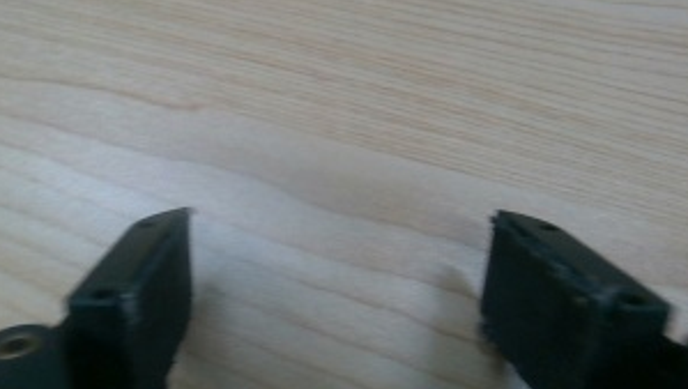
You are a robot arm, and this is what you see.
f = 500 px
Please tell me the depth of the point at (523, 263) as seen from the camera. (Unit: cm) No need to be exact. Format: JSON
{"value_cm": 8}
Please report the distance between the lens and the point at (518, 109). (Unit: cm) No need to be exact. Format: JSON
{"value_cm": 14}
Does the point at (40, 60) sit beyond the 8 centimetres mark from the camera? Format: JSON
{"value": true}
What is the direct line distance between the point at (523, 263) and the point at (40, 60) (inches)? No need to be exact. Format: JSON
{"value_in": 5}
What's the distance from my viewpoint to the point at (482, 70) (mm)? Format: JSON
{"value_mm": 145}
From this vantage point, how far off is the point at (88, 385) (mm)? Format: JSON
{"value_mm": 61}
